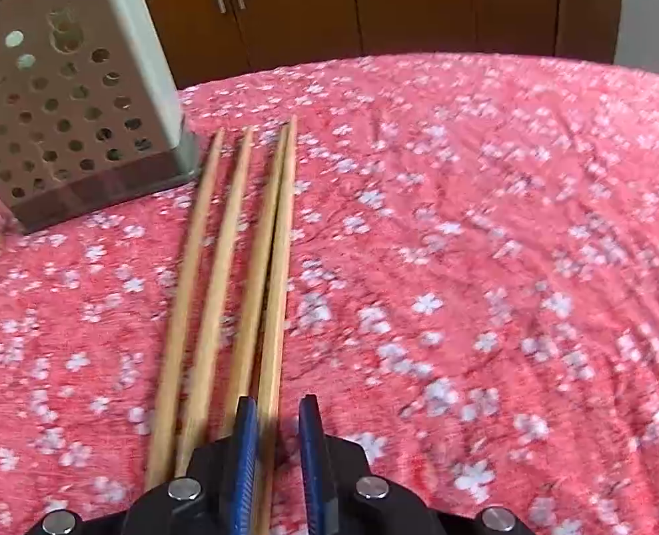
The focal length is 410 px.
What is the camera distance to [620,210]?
0.178 m

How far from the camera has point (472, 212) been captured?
0.596ft

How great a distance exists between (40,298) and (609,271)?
0.894 feet

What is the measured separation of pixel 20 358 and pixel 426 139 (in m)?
0.240

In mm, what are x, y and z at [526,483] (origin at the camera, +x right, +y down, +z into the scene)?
(63, 64, 104)

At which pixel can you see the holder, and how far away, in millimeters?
(46,99), 156 millimeters

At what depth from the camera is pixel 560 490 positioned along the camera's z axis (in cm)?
10.0

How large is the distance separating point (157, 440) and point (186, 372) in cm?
2.8

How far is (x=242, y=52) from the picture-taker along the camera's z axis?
1.170 metres

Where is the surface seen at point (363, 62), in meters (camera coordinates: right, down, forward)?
(0.031, -0.166, 0.303)

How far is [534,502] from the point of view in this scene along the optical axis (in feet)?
0.327

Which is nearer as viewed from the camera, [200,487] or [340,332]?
[200,487]

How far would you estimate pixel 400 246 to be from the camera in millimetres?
171

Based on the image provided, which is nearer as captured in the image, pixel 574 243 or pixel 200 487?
pixel 200 487

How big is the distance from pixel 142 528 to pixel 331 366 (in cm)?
8.9

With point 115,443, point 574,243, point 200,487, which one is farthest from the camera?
point 574,243

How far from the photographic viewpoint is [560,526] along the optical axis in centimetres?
9.3

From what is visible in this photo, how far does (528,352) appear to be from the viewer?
0.436 ft
